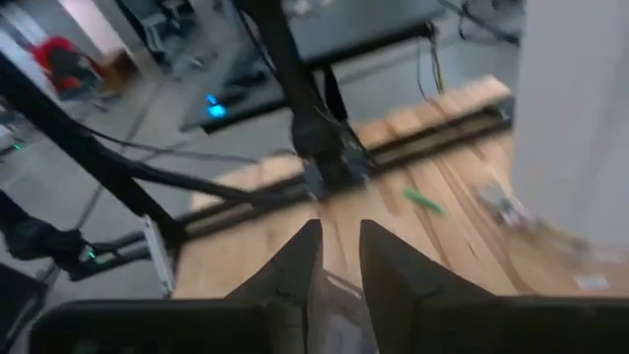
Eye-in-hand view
Which of these is closer to the viewer: the green marker at column 425, row 201 or the point at column 145, row 284?
the green marker at column 425, row 201
Give me the range from the camera to the point at column 413, row 110.
around 0.73 metres
Tell me the distance from the viewpoint to the point at column 111, row 51.
around 4.89 metres
What distance is the point at column 451, row 245 from the camera at?
around 0.48 metres
distance camera the point at column 92, row 108
around 4.80 metres
If you measured straight from the point at column 413, row 110 to the green marker at column 425, row 201 with a ruler, what would you get?
around 0.27 metres
